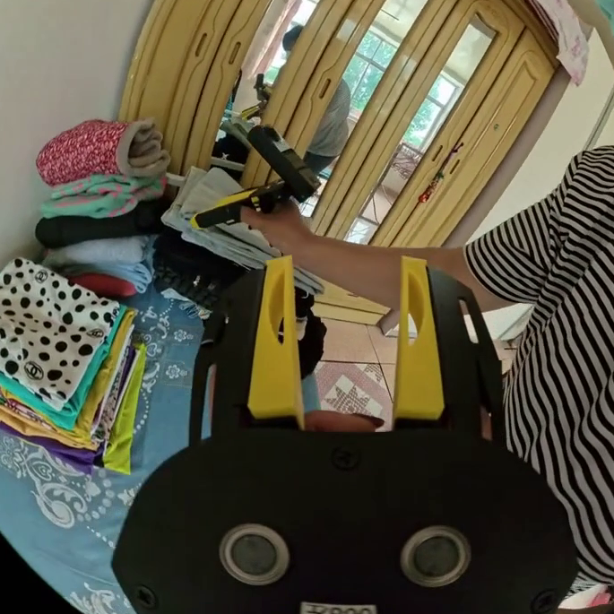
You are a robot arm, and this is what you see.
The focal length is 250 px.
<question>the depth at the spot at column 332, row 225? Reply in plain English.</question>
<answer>The spot at column 332, row 225 has a depth from the camera of 124 centimeters.</answer>
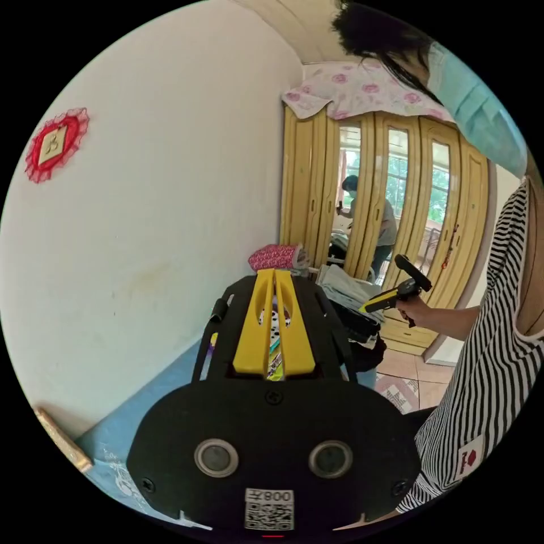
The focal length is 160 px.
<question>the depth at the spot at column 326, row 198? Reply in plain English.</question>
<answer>The spot at column 326, row 198 has a depth from the camera of 96 centimeters.</answer>
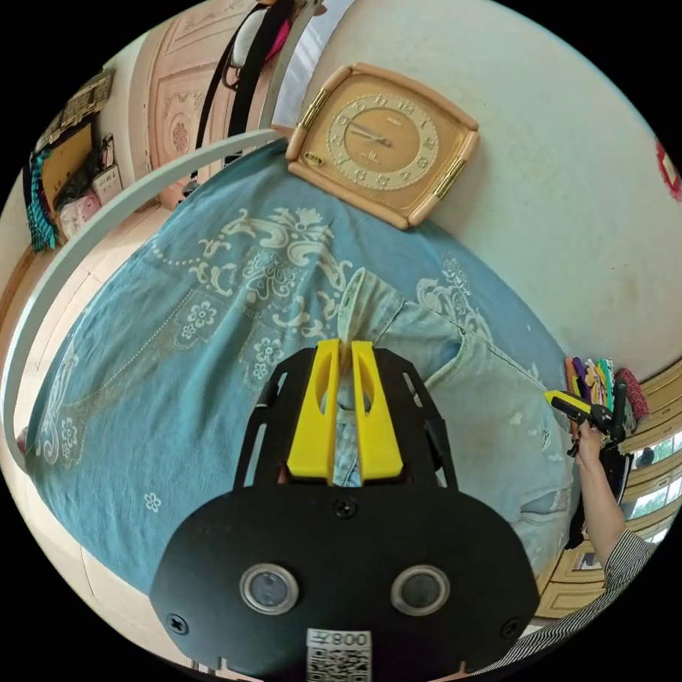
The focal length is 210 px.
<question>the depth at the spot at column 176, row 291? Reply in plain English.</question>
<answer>The spot at column 176, row 291 has a depth from the camera of 22 centimeters.</answer>
